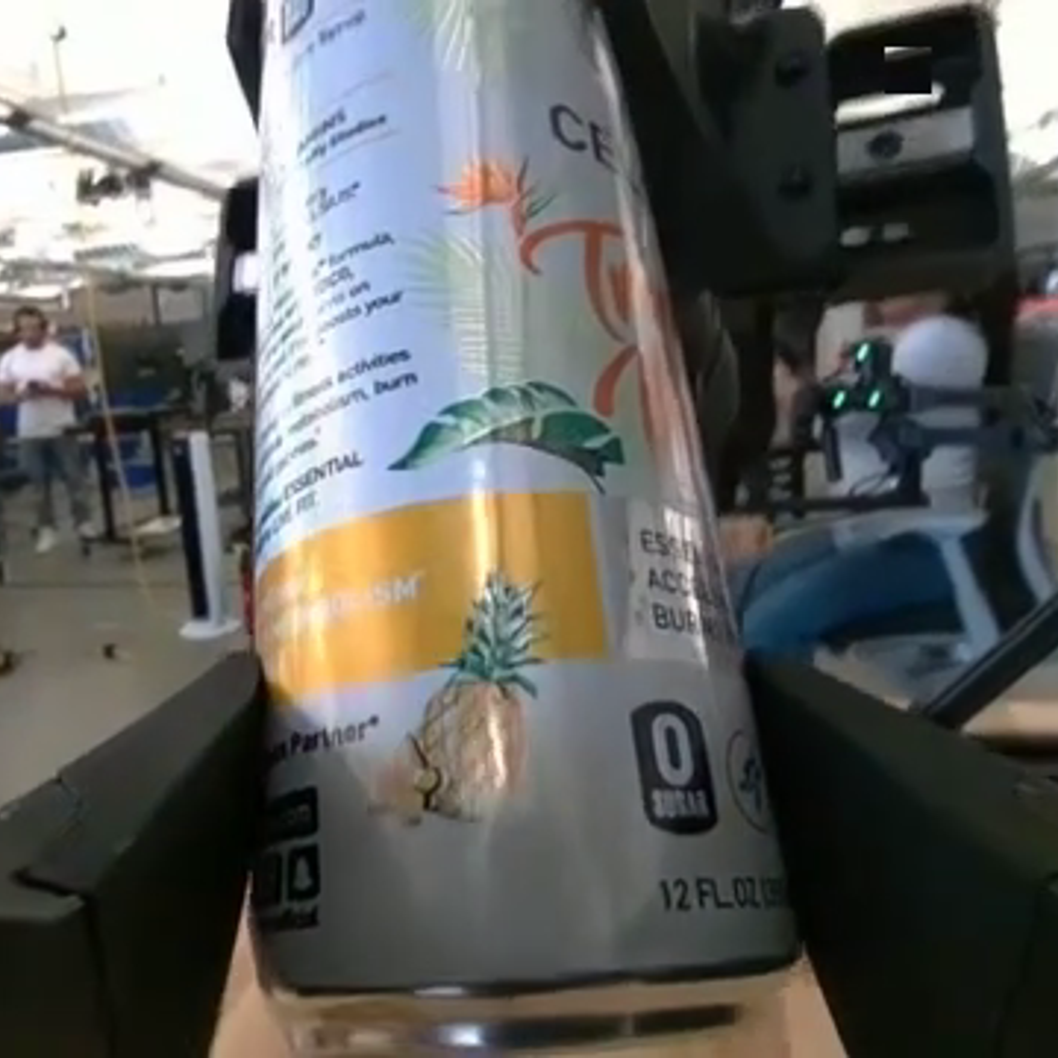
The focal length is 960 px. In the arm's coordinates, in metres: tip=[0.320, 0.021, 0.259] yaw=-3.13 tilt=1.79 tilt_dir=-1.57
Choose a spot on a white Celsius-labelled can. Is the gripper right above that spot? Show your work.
White Celsius-labelled can: at (521, 880)
Going straight down, the gripper lands at: (508, 703)
Error right in the image ≈ -0.001 m
Error up in the image ≈ -0.033 m
Image right, in the arm's axes = (cos(yaw), sin(yaw)) = (cos(-3.13), sin(-3.13)) = (-1.000, -0.012)
Image up, in the arm's axes = (-sin(yaw), cos(yaw)) = (0.012, -1.000)
Move = error right × image right + error up × image up = -0.001 × (-1.000, -0.012) + (-0.033) × (0.012, -1.000) = (0.001, 0.033) m
Goal = tip + move = (0.320, 0.021) + (0.001, 0.033) = (0.321, 0.054) m
Length of the move = √(0.001² + 0.033²) = 0.033 m
Lined up (within 0.02 m)? 0.033 ≥ 0.02, so no
